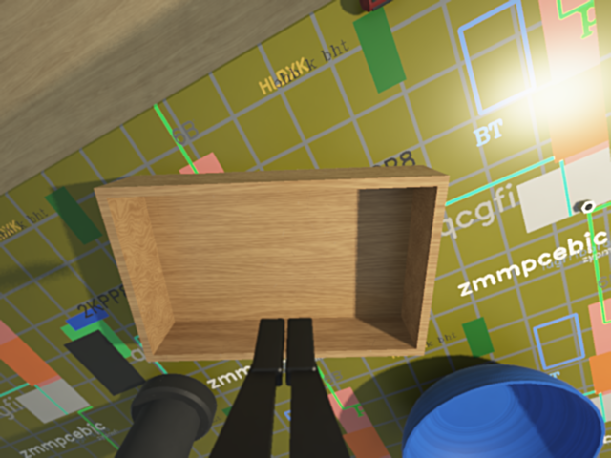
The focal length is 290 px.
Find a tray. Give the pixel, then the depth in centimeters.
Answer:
(278, 258), 26.0 centimeters

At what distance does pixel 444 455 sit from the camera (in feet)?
1.095

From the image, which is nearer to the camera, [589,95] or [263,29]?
[589,95]

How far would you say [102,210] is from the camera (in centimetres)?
19.9

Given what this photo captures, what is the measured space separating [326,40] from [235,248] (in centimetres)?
17.9

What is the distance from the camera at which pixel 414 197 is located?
0.234m

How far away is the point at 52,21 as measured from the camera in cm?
76.7

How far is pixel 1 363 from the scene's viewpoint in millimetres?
312

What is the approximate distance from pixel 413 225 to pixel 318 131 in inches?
4.33

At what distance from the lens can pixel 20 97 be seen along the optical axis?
2.738 feet

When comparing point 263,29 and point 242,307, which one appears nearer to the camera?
point 242,307

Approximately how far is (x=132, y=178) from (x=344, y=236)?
0.177 metres

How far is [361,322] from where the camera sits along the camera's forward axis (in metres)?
0.276

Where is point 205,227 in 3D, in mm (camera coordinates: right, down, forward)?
(-87, -1, 250)

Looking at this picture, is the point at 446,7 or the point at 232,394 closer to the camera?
the point at 446,7

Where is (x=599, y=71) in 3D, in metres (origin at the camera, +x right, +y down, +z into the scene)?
(0.213, -0.115, 0.207)

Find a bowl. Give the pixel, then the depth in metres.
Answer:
[502,417], 0.330 metres

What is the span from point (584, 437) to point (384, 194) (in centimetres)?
32.0

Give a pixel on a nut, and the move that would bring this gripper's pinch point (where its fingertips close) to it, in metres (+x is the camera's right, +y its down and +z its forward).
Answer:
(588,207), offset (0.247, -0.057, 0.127)

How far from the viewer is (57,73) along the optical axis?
812 millimetres
